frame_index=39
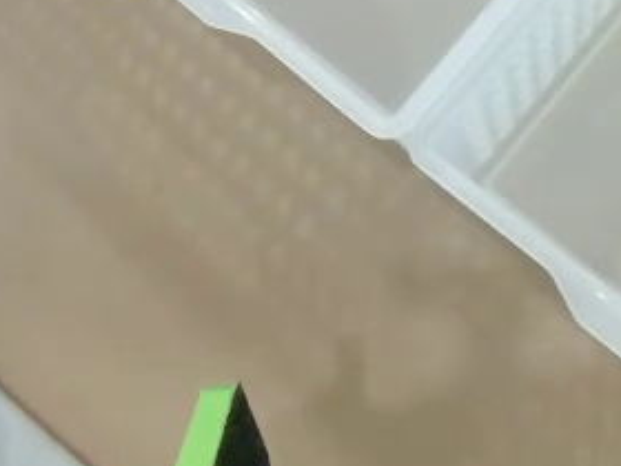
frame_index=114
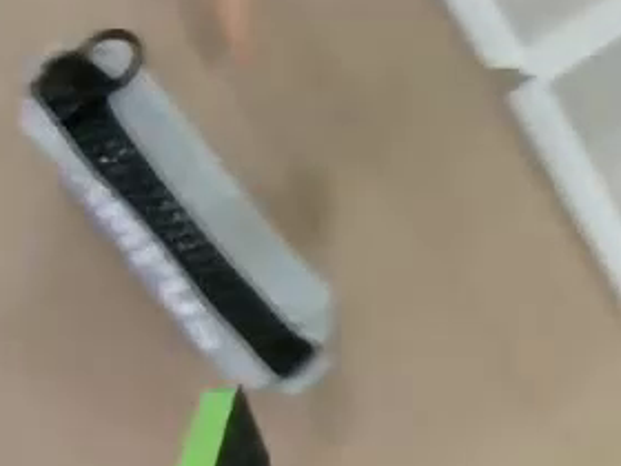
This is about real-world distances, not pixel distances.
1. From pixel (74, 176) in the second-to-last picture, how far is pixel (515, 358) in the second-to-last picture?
19.5 cm
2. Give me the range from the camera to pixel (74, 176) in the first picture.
33.5 cm
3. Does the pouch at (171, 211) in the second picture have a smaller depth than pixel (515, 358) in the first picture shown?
no
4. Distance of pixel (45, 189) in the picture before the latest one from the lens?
33.7 cm
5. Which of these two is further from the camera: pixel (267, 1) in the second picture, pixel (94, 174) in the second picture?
pixel (267, 1) in the second picture
